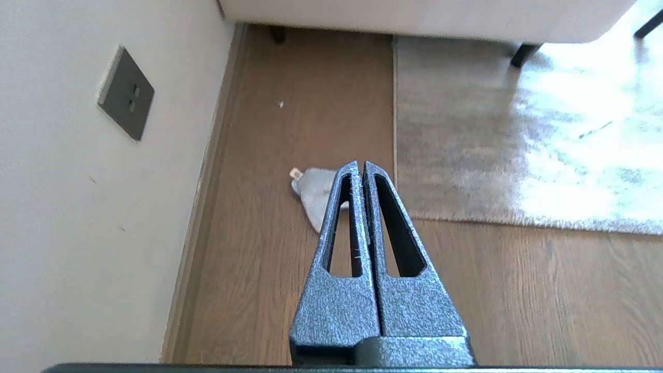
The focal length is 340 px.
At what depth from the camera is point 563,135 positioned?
83.2cm

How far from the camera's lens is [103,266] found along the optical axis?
39.9cm

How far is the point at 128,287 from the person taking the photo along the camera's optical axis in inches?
18.01

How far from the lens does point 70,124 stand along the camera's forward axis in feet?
1.082

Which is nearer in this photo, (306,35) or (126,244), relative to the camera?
(126,244)

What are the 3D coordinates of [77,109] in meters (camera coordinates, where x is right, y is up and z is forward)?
(-0.252, 0.084, 0.338)

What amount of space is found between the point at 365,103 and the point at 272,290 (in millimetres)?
499

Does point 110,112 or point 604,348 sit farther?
point 604,348

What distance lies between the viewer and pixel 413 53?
2.978 ft

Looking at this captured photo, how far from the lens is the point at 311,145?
80.8 centimetres

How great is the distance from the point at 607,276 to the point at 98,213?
0.933 m

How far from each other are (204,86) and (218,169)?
0.185 metres

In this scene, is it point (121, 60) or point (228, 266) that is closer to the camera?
point (121, 60)

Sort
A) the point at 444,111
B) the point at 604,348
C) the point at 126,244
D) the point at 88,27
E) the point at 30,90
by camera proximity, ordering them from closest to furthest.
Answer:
the point at 30,90 < the point at 88,27 < the point at 126,244 < the point at 604,348 < the point at 444,111

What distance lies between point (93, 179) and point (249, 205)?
390mm

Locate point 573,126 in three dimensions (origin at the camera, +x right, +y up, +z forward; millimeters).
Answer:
(616, 169, 843)

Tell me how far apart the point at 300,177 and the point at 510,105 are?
0.573m

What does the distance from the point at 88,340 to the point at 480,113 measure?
883mm

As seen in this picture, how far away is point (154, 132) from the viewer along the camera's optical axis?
48.7 centimetres

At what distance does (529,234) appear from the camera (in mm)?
745

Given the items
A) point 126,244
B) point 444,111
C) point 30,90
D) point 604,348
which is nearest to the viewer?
point 30,90

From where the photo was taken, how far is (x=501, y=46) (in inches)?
36.48

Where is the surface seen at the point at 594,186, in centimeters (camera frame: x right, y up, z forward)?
(62.3, 1.5, 78.4)
